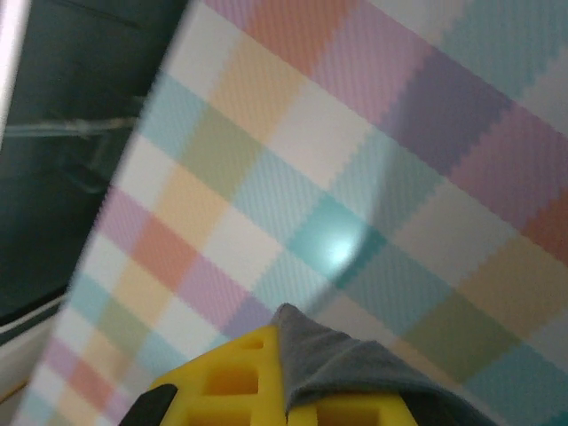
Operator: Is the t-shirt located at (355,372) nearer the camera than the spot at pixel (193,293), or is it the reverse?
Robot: The t-shirt located at (355,372).
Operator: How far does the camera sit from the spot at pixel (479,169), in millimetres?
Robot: 322 mm.
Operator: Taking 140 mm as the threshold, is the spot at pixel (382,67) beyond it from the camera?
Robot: Yep.
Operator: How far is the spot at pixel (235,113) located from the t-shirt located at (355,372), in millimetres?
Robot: 348 mm.
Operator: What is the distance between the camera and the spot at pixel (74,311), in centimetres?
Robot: 55.8 cm.
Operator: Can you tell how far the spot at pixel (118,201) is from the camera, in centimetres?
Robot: 46.6 cm.
